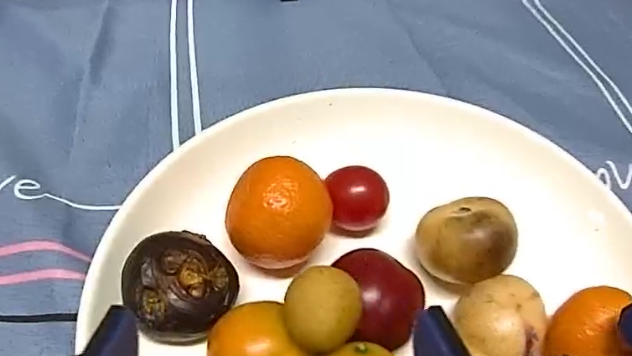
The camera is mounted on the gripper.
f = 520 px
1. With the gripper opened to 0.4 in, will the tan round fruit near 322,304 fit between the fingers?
no
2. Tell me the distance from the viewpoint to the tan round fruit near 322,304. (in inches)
6.1 in
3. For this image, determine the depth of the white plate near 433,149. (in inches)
10.4 in
